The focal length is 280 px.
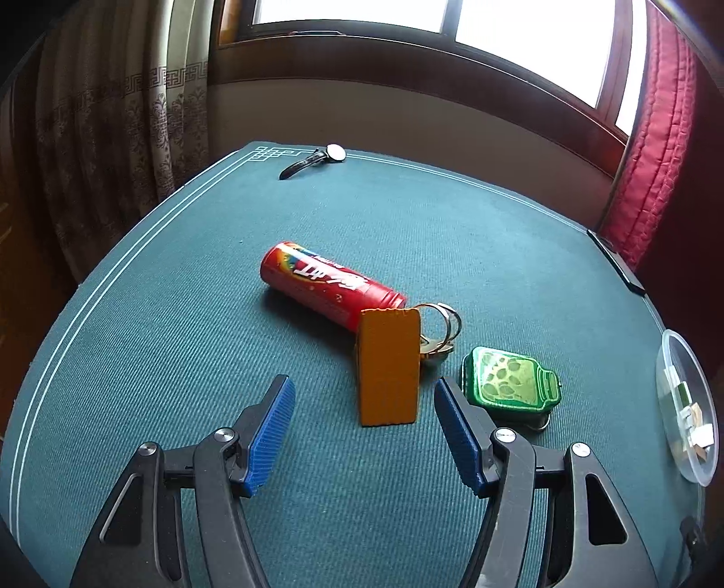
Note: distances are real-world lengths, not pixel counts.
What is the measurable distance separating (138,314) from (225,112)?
62.7 centimetres

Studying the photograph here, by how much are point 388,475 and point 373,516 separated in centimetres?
2.2

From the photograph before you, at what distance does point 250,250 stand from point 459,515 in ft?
0.752

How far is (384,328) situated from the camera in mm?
129

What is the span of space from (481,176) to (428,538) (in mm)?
654

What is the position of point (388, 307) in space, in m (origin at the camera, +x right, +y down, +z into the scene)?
(0.014, 0.001, 0.148)

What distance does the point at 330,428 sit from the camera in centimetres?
12.8

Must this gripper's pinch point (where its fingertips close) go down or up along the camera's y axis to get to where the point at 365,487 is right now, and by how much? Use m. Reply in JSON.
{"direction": "down", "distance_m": 0.050}

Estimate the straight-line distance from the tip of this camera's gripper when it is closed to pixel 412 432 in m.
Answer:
0.040

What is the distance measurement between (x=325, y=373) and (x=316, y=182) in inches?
9.64

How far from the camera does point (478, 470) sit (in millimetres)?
65

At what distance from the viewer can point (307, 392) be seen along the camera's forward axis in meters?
0.139

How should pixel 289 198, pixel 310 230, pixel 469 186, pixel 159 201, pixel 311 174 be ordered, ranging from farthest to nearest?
pixel 159 201, pixel 469 186, pixel 311 174, pixel 289 198, pixel 310 230

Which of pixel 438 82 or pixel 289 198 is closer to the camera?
pixel 289 198

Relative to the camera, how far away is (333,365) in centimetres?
15.2

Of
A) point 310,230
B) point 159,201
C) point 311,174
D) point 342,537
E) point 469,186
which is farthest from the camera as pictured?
point 159,201

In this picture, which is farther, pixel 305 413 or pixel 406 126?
pixel 406 126

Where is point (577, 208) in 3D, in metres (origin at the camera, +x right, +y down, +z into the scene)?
(0.557, -0.252, 0.530)

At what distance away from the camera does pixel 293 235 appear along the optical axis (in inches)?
8.96

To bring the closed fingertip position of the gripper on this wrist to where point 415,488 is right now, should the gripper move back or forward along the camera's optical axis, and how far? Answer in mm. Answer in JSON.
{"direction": "back", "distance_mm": 19}

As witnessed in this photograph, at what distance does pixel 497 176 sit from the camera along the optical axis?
1.764 feet

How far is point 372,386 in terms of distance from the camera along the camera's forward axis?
0.130 metres

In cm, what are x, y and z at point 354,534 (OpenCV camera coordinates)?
(-0.4, 10.2, 9.4)

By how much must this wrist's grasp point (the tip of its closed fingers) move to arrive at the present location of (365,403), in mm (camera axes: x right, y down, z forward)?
(2, 13, 0)

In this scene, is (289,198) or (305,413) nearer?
(305,413)

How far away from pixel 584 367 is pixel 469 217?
0.209 m

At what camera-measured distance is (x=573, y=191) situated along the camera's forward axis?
505 millimetres
